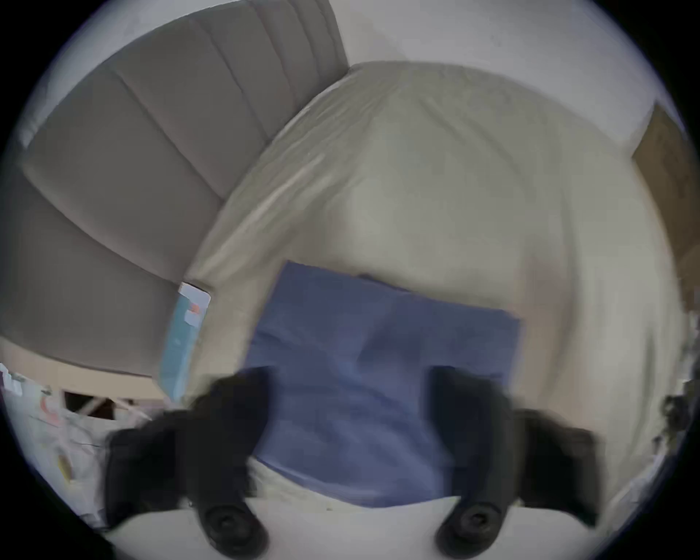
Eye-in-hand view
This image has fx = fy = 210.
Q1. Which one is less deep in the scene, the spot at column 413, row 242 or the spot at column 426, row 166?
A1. The spot at column 413, row 242.

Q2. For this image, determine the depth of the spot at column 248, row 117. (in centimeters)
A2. ~27.0 centimeters.

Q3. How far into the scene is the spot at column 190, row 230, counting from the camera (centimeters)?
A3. ~25.1 centimeters.

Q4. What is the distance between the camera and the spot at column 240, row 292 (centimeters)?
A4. ~22.4 centimeters.

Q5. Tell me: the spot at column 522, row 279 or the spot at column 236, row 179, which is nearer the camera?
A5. The spot at column 522, row 279.

